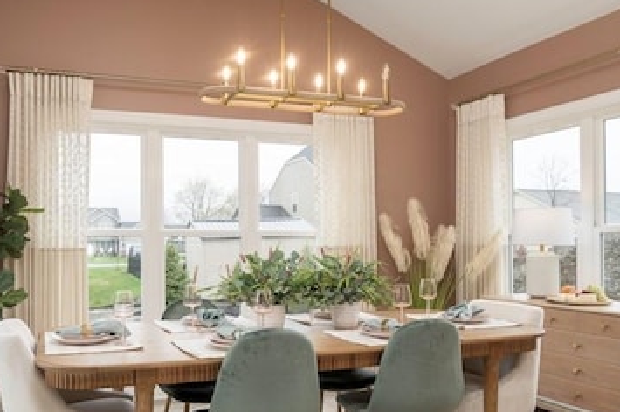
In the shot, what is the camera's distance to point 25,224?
3.41 metres

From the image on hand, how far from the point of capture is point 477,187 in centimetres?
490

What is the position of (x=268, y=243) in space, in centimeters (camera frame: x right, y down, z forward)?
(-36, 31, 479)

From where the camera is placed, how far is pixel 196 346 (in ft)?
7.36

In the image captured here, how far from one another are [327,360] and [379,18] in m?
3.47

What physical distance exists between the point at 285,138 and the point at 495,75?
5.81 feet

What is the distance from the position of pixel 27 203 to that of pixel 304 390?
7.60 feet

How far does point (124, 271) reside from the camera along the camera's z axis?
14.0 feet

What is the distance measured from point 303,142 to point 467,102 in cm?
142

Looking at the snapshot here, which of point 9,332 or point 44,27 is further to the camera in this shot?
point 44,27

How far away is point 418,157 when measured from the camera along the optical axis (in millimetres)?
5381

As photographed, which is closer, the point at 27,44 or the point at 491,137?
the point at 27,44

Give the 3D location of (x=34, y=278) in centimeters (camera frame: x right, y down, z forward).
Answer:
(-188, 49, 373)

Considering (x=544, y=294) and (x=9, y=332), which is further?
(x=544, y=294)

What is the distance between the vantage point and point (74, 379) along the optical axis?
1865 mm

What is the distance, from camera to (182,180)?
451 cm

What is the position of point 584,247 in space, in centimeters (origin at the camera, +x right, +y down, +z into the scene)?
(189, 30, 435)

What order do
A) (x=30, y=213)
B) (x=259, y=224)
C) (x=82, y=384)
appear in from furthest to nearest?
1. (x=259, y=224)
2. (x=30, y=213)
3. (x=82, y=384)

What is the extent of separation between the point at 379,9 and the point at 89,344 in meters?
3.67

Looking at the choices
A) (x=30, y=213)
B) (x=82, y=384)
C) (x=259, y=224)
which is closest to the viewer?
(x=82, y=384)

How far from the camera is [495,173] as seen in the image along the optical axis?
15.8 ft

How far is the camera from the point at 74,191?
392cm

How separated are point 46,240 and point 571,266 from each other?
375 cm
